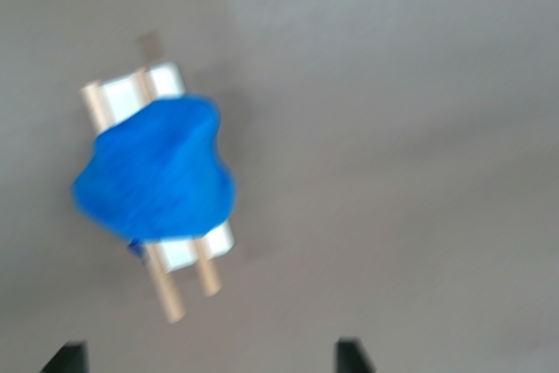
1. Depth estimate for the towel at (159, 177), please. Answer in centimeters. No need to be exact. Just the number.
38
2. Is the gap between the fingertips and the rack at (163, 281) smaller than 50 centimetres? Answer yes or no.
yes
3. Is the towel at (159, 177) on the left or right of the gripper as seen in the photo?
left
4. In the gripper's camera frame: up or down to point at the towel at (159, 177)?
up
